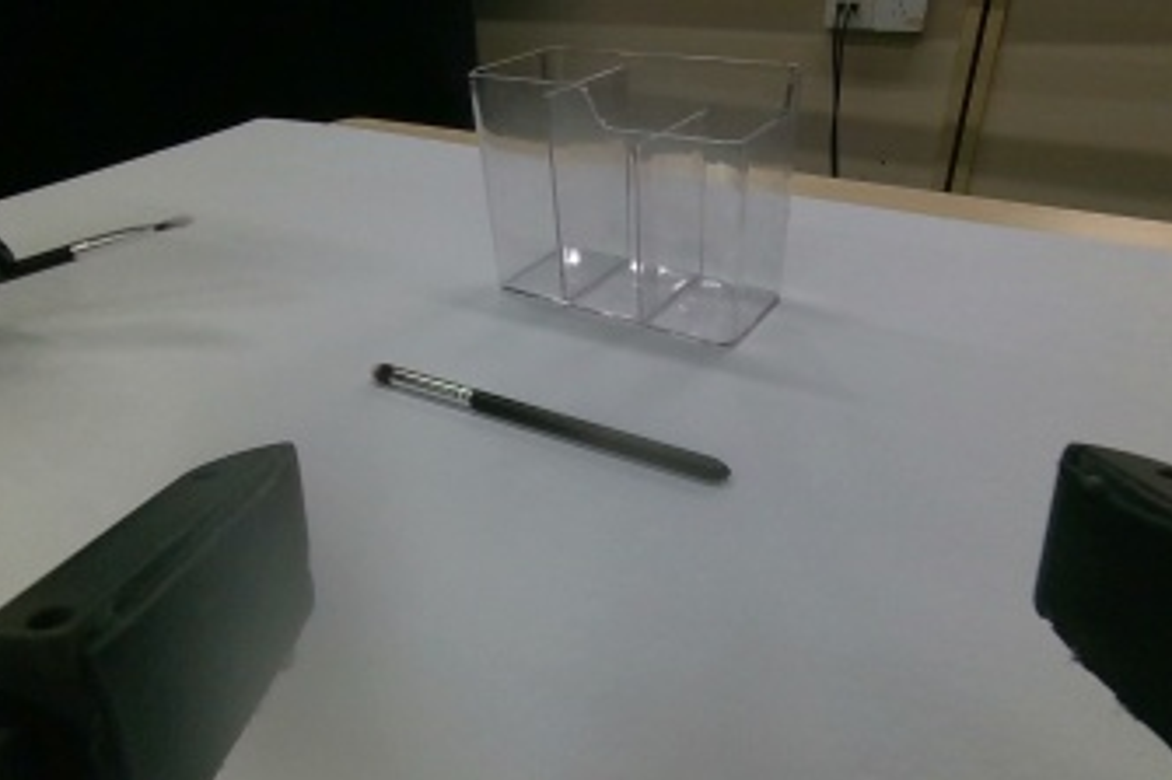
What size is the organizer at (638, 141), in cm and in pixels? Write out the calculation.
Physical size ≈ 13.2 cm
Opposite edges: (487, 185), (787, 206)
Size in pixels = √((787 − 487)² + (206 − 185)²) = 301 px
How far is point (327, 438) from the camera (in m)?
0.283
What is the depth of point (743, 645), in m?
0.199
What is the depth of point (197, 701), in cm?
6.8
